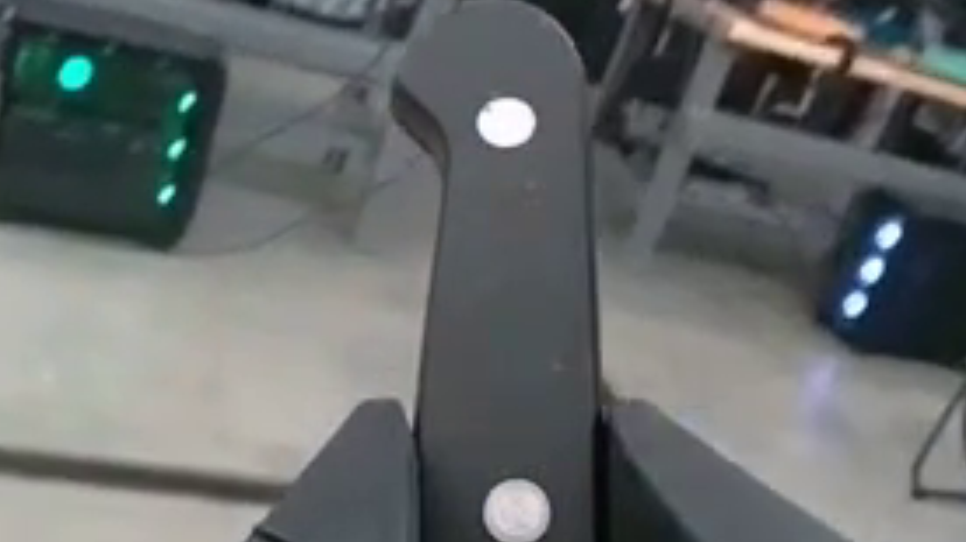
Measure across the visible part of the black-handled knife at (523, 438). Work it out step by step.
Physical size ≈ 1.5 cm
Edge pixels: (413, 443), (595, 436)
Size in pixels = √((595 - 413)² + (443 - 436)²) = 182 px
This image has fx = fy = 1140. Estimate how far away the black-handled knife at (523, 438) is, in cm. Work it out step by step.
Depth = focal length × physical size / size in pixels = 1140 × 1.5 / 182 = 9.4 cm
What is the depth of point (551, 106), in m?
0.110
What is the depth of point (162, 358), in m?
2.242
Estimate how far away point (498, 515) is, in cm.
9.1
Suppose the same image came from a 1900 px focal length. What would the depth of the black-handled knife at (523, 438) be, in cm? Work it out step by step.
Depth = focal length × physical size / size in pixels = 1900 × 1.5 / 182 = 15.7 cm
